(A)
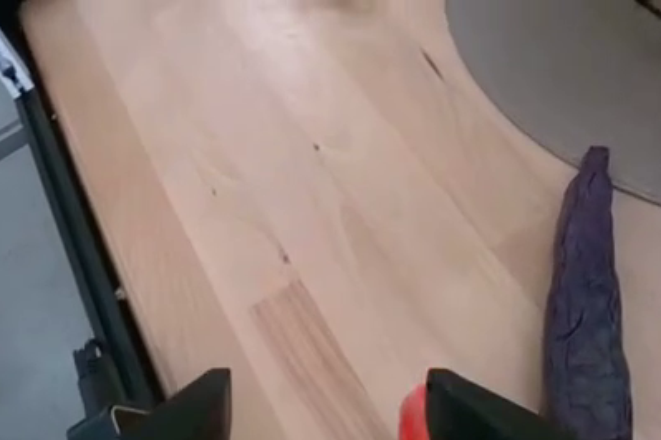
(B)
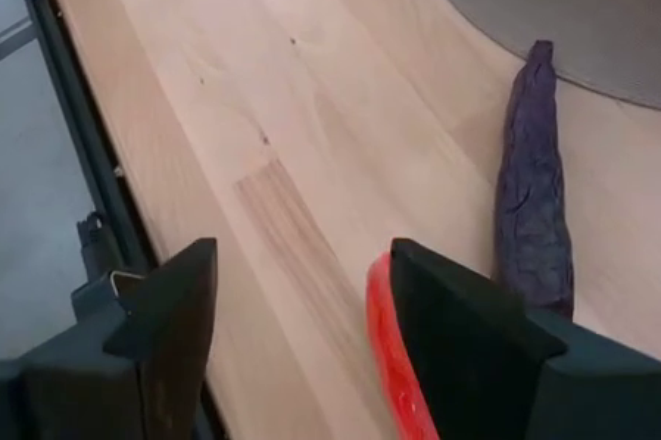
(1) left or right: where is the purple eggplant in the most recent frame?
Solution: right
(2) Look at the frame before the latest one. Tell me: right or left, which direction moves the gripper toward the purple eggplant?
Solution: right
